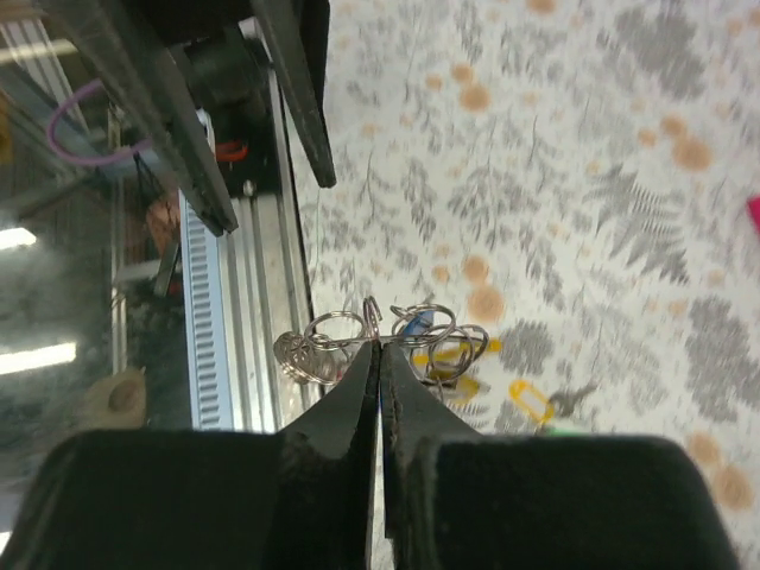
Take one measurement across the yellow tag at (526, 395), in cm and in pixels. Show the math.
Actual span ≈ 4.9 cm
Endpoints: (513, 382), (549, 418)
Apparent span = √((549 - 513)² + (418 - 382)²) = 51 px
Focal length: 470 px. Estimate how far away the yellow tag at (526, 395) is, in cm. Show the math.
Distance = focal length × actual span / apparent span = 470 × 4.9 / 51 = 45.2 cm
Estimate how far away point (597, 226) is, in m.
0.52
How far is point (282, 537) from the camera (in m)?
0.03
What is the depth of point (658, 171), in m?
0.54
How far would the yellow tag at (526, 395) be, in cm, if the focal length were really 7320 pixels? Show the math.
Distance = focal length × actual span / apparent span = 7320 × 4.9 / 51 = 703.3 cm
